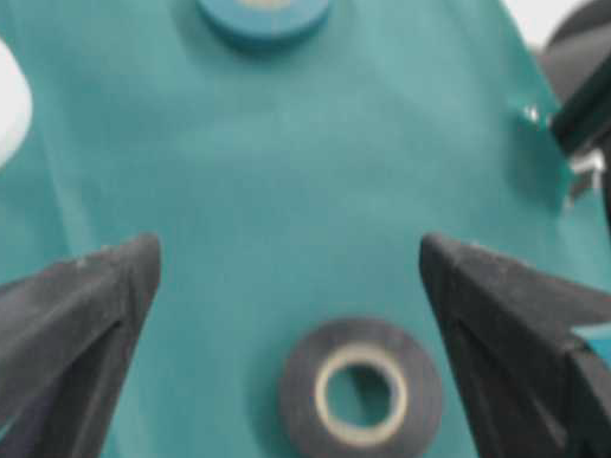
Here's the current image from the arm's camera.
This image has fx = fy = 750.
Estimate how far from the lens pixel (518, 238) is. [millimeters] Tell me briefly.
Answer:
From the viewpoint of this photo, pixel (518, 238) is 349 millimeters away.
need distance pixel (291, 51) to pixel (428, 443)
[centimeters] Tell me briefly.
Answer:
The actual distance between pixel (291, 51) and pixel (428, 443) is close to 20 centimeters.
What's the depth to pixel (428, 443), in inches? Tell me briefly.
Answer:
Measured from the camera, pixel (428, 443) is 12 inches away.
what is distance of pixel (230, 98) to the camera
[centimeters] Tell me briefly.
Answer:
Looking through the camera, pixel (230, 98) is about 36 centimeters away.
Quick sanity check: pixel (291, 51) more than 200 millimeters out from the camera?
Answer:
yes
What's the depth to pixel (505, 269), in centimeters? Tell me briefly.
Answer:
Looking through the camera, pixel (505, 269) is about 13 centimeters away.
